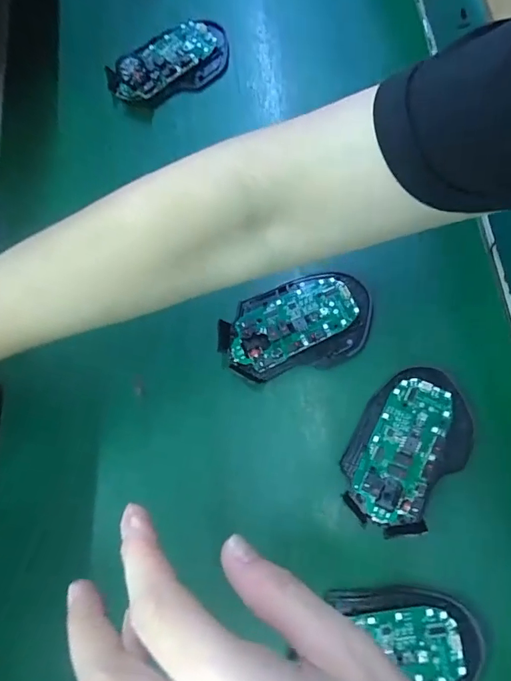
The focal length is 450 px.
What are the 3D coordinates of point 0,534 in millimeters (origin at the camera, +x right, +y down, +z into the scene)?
(-183, 146, 353)

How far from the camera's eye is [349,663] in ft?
0.43

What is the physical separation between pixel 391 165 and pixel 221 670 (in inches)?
6.99

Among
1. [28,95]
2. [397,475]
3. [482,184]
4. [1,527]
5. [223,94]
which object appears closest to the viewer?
[482,184]

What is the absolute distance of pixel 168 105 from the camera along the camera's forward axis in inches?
16.65

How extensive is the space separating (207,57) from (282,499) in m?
0.40

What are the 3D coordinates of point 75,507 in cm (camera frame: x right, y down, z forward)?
(-13.8, 13.5, 37.1)

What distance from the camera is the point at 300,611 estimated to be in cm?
14.6

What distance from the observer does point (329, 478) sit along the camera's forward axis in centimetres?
36.7

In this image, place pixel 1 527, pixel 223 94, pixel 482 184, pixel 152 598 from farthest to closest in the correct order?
pixel 223 94
pixel 1 527
pixel 482 184
pixel 152 598

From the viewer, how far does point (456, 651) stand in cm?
24.8

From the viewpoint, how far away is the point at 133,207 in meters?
0.21

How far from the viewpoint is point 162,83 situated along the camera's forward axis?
0.42 metres

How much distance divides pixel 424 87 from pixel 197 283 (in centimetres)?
13.1

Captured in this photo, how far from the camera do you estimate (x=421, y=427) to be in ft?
0.96

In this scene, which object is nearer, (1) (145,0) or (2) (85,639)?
(2) (85,639)

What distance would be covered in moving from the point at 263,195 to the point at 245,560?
0.484ft

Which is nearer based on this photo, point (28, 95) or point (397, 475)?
point (397, 475)

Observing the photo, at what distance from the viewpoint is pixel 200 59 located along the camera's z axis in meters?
0.43

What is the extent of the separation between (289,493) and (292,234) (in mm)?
238

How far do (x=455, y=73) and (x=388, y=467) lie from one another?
0.22 metres

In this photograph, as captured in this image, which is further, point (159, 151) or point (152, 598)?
point (159, 151)

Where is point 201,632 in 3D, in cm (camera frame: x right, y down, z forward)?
(-1.5, 8.7, 13.2)
